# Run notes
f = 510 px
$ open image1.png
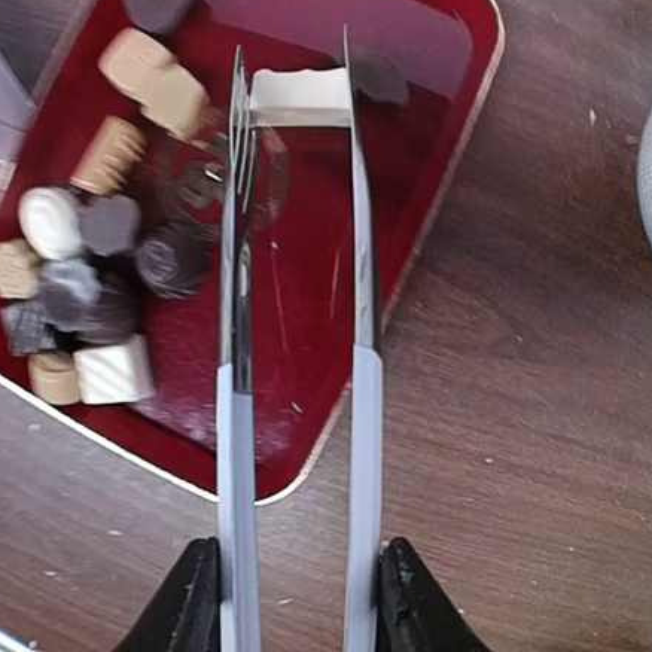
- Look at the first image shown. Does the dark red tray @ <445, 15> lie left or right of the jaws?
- Right, no doubt.
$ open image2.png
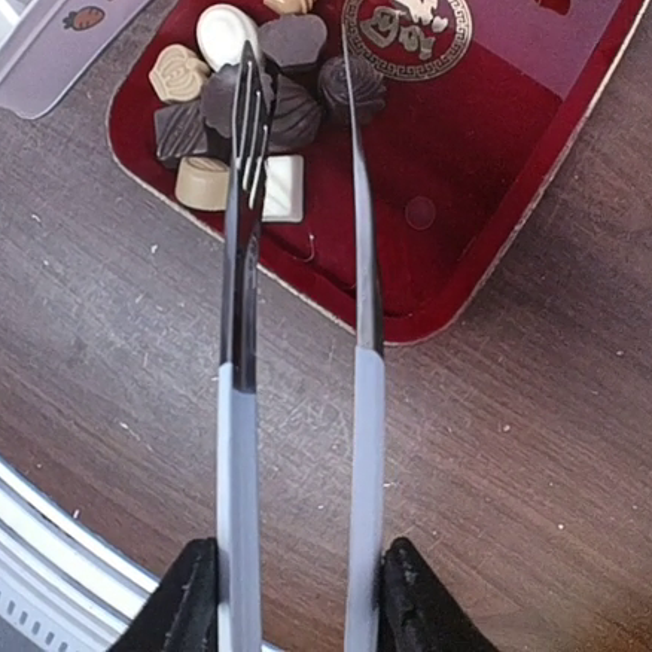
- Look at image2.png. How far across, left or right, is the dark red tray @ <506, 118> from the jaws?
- 3.4 in right to line up with the dark red tray @ <506, 118>.
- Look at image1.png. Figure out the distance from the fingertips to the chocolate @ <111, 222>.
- The fingertips are 5.7 in from the chocolate @ <111, 222>.
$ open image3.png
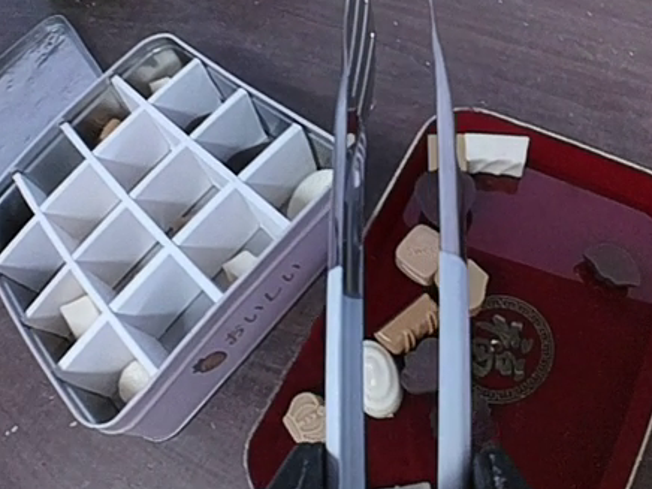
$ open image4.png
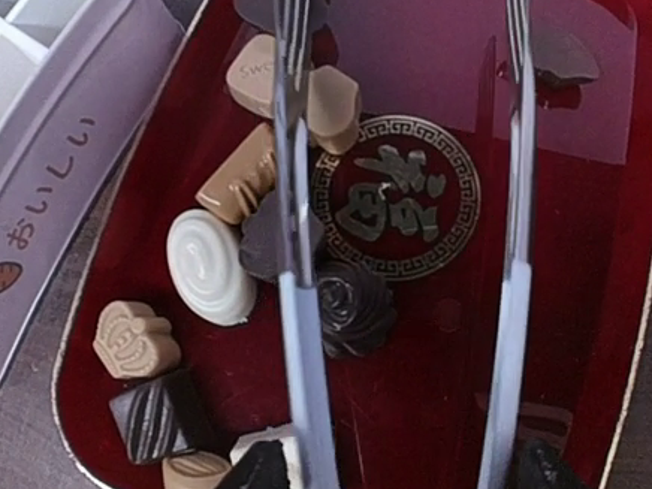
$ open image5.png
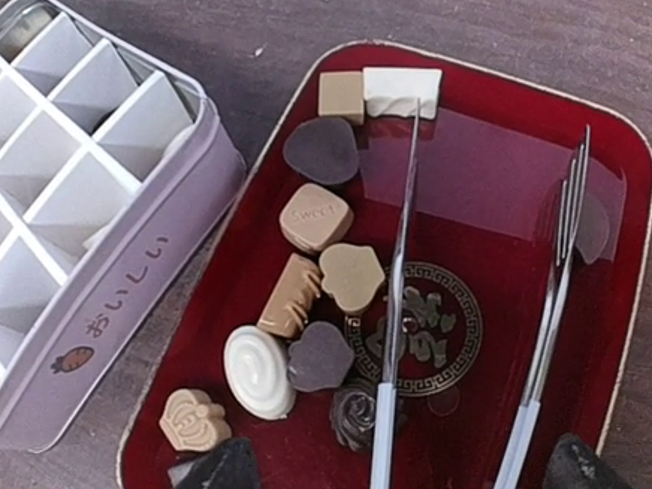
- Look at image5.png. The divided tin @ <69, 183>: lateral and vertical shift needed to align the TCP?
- Translate 5.3 in left and 0.7 in up.
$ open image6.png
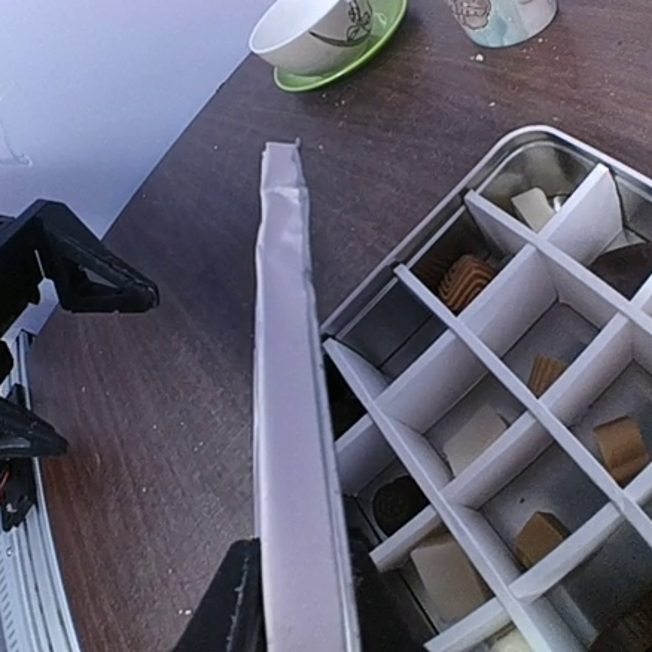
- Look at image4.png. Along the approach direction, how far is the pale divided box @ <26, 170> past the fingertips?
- 2.4 in ahead.
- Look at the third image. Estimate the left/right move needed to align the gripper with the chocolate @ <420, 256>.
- For the chocolate @ <420, 256>: 0.5 in right.
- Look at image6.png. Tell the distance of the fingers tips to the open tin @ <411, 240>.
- The open tin @ <411, 240> is 6.0 in away.
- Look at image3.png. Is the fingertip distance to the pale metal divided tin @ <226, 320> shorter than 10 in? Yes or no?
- Yes.
